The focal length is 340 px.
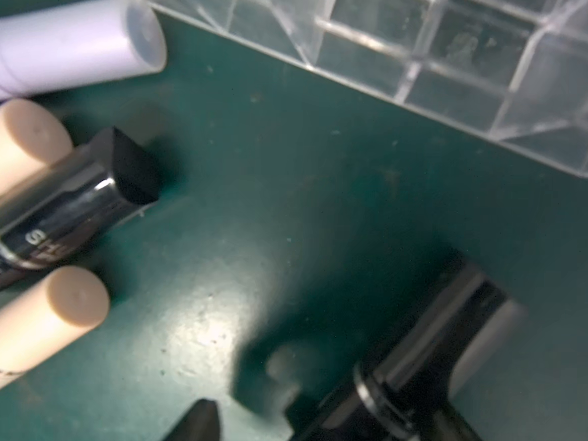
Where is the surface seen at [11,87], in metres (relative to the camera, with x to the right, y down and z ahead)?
(-0.075, -0.033, 0.095)

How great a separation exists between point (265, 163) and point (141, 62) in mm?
40

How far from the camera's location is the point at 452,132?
8.6cm

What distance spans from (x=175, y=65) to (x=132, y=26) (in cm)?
1.3

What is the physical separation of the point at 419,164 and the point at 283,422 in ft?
0.273

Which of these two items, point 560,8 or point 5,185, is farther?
point 5,185

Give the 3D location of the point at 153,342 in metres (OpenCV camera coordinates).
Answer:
(-0.045, 0.037, 0.111)

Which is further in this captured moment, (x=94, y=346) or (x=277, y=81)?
(x=94, y=346)

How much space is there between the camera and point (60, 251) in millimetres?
97

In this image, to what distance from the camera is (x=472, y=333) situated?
0.248 feet

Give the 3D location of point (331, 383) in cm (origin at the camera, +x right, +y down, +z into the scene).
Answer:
(1.2, 4.6, 10.1)

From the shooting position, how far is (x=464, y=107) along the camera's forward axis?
8.4cm

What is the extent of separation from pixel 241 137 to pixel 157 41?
32 mm

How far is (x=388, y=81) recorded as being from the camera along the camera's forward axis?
0.286ft

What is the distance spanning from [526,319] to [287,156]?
0.252 ft

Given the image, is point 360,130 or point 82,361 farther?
point 82,361

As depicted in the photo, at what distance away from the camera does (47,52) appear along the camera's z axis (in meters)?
0.091

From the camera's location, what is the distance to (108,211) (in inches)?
3.61

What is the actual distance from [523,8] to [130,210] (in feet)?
0.358

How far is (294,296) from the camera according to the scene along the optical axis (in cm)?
10.0

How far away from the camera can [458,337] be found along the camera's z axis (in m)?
0.076
